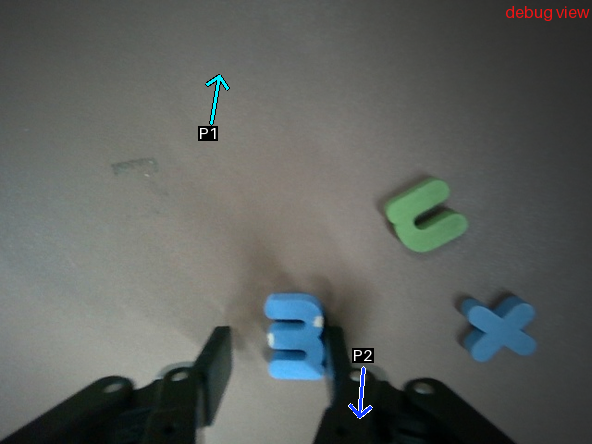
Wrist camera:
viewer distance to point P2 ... 9.1 cm
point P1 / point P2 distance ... 12.4 cm
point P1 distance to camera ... 13.7 cm
